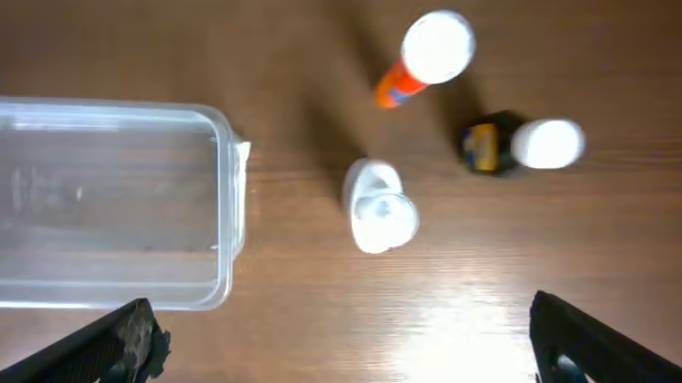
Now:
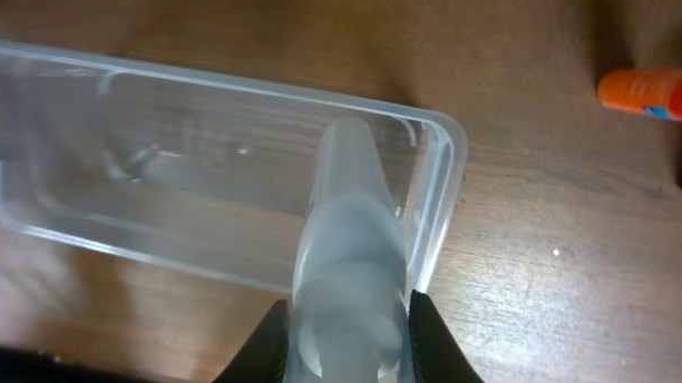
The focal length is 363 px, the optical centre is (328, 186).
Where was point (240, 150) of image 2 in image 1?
[77, 194]
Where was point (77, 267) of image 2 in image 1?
out of view
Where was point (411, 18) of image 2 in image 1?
[214, 55]
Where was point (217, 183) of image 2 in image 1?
[54, 231]
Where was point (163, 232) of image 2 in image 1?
out of view
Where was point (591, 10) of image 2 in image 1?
[353, 35]
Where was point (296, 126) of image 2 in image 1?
[128, 161]
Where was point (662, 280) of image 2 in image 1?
[482, 252]
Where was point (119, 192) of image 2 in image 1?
out of view
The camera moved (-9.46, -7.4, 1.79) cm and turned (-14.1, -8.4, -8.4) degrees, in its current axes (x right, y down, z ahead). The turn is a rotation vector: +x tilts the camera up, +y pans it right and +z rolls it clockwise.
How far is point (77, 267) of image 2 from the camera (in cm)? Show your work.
Match in image 1: out of view, so can't triangulate
Estimated depth ≈ 40.5 cm
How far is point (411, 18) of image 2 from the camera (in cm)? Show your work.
Match in image 1: (214, 55)
Lens distortion: small
With the camera's turn undone = (214, 55) rotated by (14.1, 8.4, 8.4) degrees = (288, -65)
Shift in x = 288 − 411 = -123 px
Pixels from centre = 288 − 328 = -40 px
Depth = (focal length × move right − pixels from centre × move ahead) ÷ shift = (363 × (-9.46) − (-40) × 1.79) ÷ (-123) = (-3433.98 − (-71.6)) ÷ (-123) = -3362.38 ÷ (-123) = 27.3 cm
